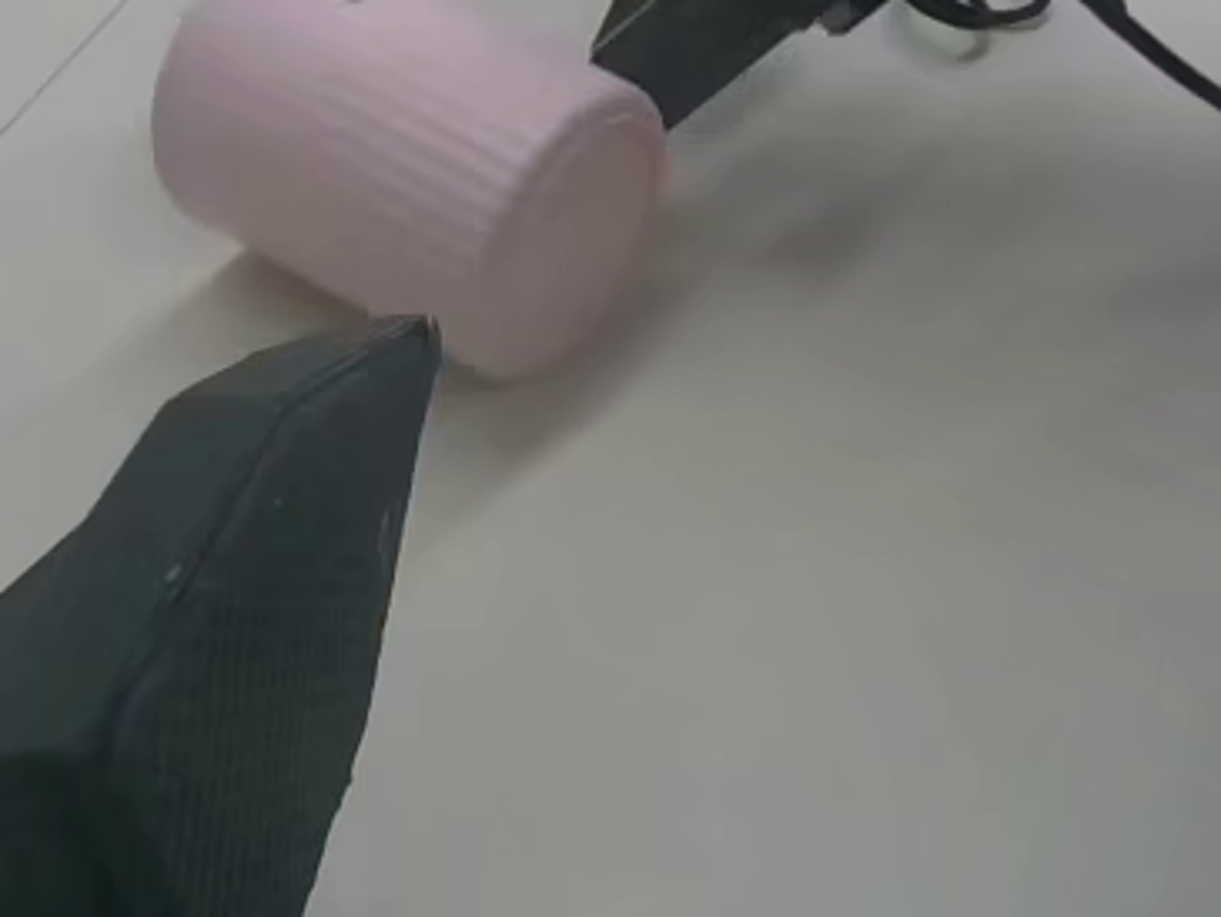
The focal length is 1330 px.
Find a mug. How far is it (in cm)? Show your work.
Position in the image: (413, 122)
Edge pixels: (336, 295), (475, 17)
Span in the image = sqrt((475 - 336)^2 + (295 - 17)^2) = 311 px
Real span ≈ 7.4 cm
Depth = focal length * real span / span in the image = 1330 * 7.4 / 311 = 31.6 cm
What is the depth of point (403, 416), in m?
0.093
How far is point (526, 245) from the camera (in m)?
0.299
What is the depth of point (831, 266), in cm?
37.0
